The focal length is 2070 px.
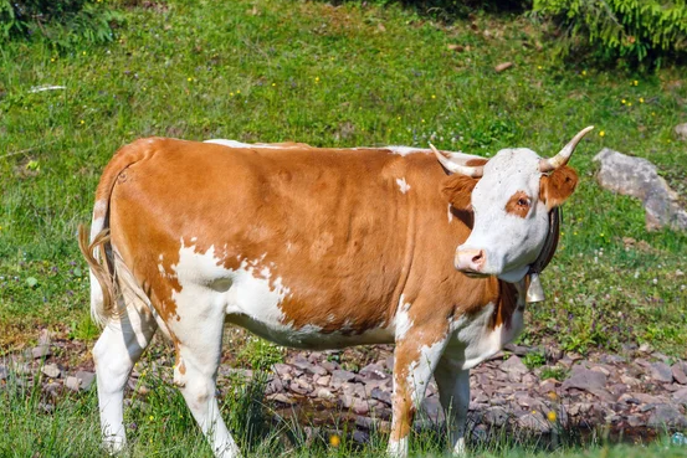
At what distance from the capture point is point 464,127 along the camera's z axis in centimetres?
2537

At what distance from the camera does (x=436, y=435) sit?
45.7 ft

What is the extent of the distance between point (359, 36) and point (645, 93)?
13.5 feet

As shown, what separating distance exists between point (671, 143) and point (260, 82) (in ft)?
17.3

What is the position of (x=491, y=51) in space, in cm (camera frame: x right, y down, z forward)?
(213, -256, 2976)

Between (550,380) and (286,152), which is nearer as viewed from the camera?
(286,152)

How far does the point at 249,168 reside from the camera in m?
12.0

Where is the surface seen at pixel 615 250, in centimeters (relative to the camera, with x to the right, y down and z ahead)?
(279, 22, 2115)

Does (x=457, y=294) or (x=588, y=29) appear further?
(x=588, y=29)

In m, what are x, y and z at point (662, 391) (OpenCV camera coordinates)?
(2.58, 1.32, 16.69)

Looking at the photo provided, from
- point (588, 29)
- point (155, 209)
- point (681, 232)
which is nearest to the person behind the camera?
point (155, 209)

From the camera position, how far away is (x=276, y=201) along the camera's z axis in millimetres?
11971

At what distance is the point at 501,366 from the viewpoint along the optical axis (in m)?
17.3

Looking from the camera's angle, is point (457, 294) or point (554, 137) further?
point (554, 137)

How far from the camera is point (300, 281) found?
11930 millimetres

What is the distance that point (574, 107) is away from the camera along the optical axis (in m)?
27.2

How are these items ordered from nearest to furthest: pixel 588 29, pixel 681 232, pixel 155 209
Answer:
1. pixel 155 209
2. pixel 681 232
3. pixel 588 29

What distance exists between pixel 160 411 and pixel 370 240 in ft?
5.73

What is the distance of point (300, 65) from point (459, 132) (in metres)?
3.03

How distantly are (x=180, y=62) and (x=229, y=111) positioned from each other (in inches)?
73.4

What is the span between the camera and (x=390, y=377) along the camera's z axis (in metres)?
16.8

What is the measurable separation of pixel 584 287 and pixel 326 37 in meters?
11.0

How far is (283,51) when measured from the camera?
2790 centimetres
